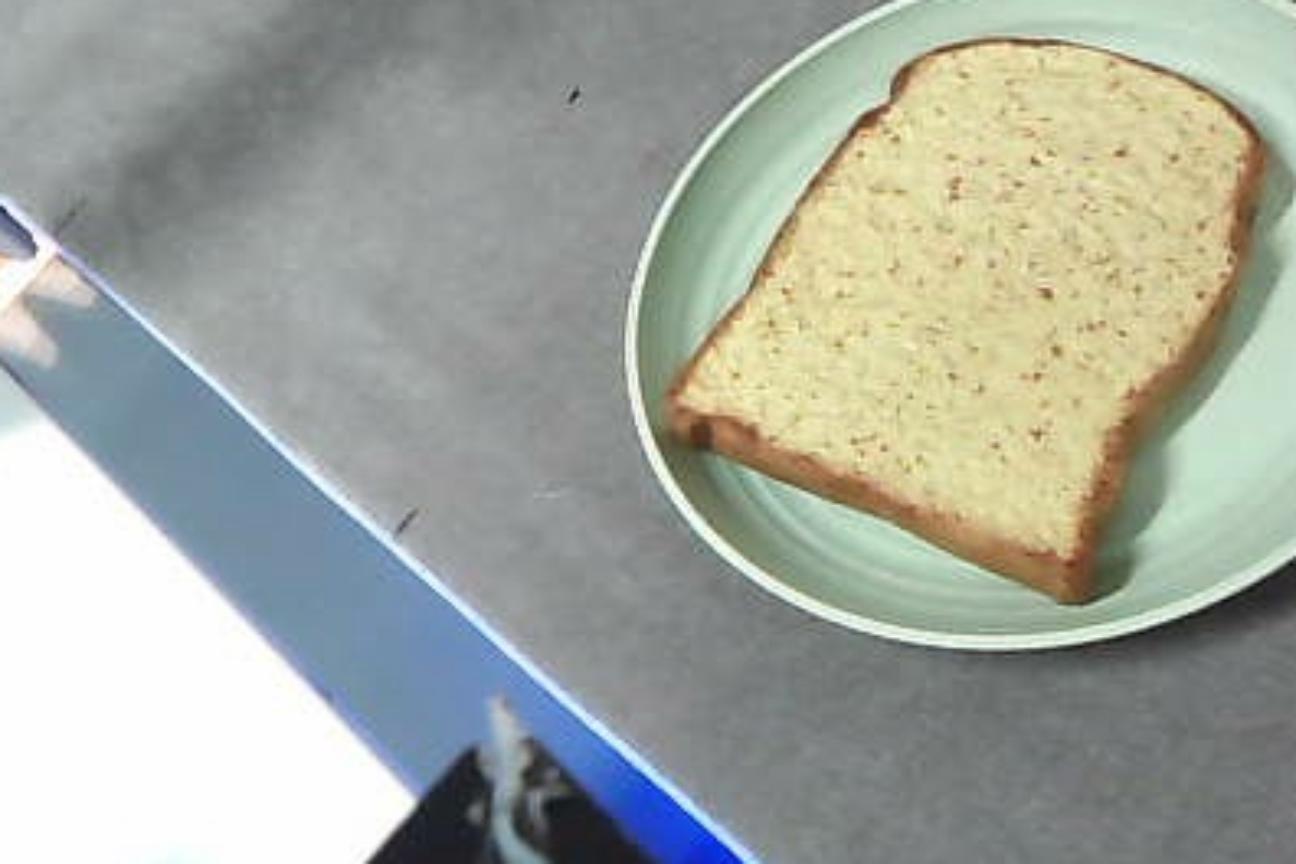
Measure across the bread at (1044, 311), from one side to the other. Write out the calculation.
Physical size ≈ 11.0 cm
Edges: (802, 196), (1183, 378)
Size in pixels = sqrt((1183 - 802)^2 + (378 - 196)^2) = 422 px
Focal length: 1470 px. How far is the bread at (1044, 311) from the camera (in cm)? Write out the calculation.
Depth = focal length * physical size / size in pixels = 1470 * 11.0 / 422 = 38.3 cm
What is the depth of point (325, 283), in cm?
49.8
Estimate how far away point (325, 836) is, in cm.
41.3
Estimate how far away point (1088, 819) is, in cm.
33.4
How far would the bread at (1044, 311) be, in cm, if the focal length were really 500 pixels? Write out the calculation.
Depth = focal length * physical size / size in pixels = 500 * 11.0 / 422 = 13.0 cm
